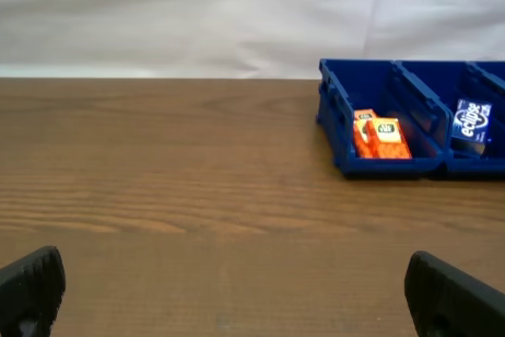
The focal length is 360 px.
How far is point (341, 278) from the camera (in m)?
0.280
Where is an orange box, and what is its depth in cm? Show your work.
Position in the image: (386, 138)
Opposite edges: (368, 138), (404, 138)
Size in the image = 404 - 368 = 36 px
Physical size ≈ 3.7 cm
Distance = focal length * physical size / size in the image = 360 * 3.7 / 36 = 37.0 cm
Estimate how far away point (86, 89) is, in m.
0.576
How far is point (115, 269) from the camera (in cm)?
28.8
